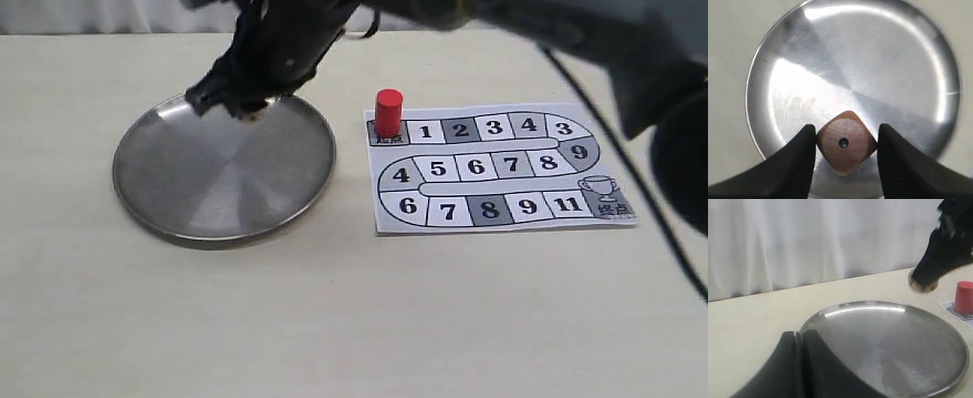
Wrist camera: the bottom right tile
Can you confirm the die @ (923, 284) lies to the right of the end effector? yes
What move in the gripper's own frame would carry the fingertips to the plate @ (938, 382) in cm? right 18.0 centimetres, down 17.2 centimetres, forward 20.4 centimetres
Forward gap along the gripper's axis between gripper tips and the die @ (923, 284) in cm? roughly 24.8 centimetres
